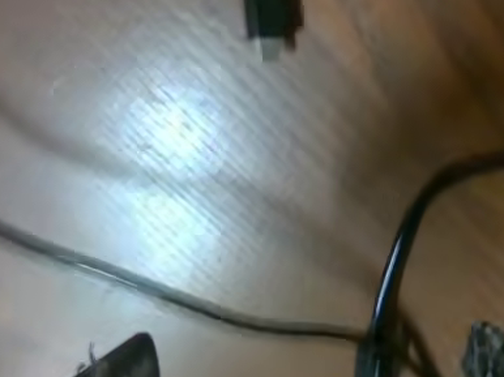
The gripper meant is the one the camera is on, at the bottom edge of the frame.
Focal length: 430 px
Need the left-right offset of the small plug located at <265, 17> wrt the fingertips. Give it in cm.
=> Approximately 1.0 centimetres left.
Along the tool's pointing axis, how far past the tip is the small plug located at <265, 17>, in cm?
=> The small plug located at <265, 17>: 6.0 centimetres.
